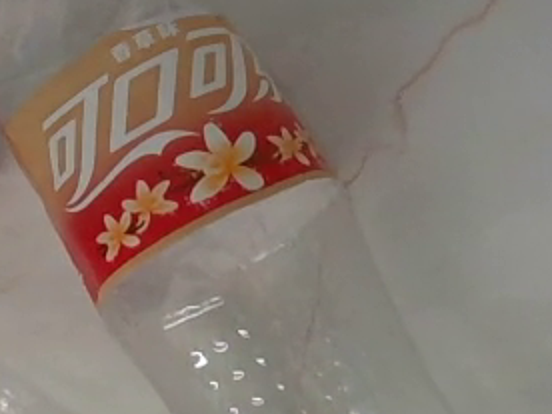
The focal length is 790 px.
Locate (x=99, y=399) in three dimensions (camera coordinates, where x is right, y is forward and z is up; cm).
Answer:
(-4.9, 21.2, -5.3)

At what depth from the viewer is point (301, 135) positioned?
0.549 ft

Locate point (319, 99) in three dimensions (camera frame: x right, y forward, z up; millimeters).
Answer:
(10, 205, 27)

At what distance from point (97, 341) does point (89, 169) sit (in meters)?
0.07

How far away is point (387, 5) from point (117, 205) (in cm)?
9.3

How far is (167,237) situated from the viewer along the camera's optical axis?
148 millimetres

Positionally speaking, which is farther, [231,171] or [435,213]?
[435,213]

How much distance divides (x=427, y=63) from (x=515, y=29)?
21 millimetres

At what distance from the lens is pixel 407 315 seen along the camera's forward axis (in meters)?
0.20

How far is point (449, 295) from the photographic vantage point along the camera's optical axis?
199 mm

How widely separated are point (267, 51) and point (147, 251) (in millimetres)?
80

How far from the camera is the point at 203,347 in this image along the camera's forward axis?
152 millimetres

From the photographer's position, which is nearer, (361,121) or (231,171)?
(231,171)

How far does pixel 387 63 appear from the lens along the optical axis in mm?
203

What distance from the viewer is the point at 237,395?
0.15 metres

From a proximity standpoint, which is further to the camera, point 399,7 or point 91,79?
point 399,7

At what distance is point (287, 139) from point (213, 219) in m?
0.03

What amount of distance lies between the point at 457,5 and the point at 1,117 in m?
0.11

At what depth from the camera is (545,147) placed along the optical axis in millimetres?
197

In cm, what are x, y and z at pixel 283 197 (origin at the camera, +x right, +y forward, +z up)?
(0.1, 15.4, 0.2)

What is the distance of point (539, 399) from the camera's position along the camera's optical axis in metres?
0.20
